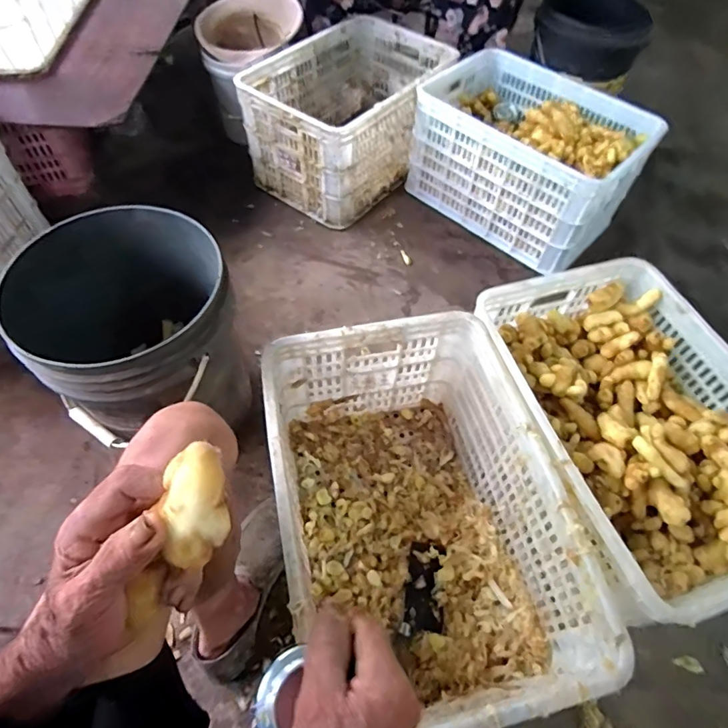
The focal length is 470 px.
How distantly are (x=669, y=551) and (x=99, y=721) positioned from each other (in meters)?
0.734

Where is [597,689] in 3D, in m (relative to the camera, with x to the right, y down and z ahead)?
(0.243, 0.339, 0.493)

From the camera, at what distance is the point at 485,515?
823 millimetres

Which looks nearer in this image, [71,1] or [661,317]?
[661,317]

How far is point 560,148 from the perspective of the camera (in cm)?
118.3

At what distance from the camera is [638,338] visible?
84.3 centimetres

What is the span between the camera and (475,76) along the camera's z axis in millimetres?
1351

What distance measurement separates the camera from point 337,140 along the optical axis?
3.567 feet

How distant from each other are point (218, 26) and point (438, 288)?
981 millimetres

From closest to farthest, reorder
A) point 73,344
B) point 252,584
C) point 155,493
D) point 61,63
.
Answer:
point 155,493, point 252,584, point 73,344, point 61,63

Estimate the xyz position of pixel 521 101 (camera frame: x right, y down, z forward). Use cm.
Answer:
(45.2, -75.4, 135.6)

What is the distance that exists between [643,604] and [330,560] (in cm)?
45.8

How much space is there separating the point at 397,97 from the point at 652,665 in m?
1.260

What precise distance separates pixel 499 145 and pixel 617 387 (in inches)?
24.98

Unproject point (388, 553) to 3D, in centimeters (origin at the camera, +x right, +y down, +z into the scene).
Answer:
(4.1, 32.2, 80.6)

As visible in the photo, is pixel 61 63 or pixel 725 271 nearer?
pixel 61 63

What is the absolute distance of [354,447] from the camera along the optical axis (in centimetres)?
92.3

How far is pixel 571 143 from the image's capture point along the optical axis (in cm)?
117.0

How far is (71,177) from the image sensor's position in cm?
137.7

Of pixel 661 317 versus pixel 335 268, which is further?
pixel 335 268

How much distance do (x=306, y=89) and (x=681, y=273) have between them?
1182 millimetres

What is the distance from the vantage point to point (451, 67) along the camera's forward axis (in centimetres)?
124.7

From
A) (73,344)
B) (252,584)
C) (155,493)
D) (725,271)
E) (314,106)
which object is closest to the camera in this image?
(155,493)
